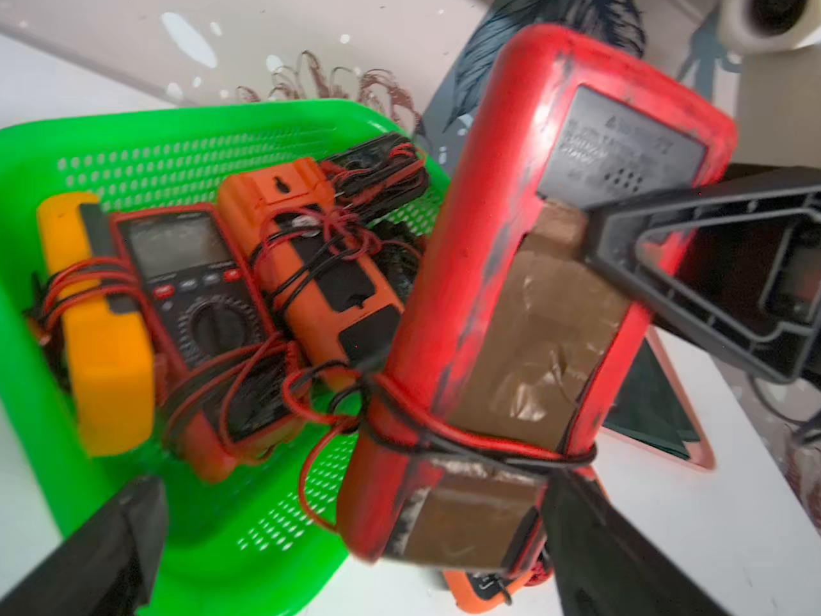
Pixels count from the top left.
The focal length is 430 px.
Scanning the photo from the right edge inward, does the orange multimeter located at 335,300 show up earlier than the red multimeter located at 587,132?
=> No.
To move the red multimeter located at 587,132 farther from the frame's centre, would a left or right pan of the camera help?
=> Left.
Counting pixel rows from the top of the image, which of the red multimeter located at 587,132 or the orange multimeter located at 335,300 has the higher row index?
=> The orange multimeter.
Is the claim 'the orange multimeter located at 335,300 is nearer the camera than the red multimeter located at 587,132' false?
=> Yes.
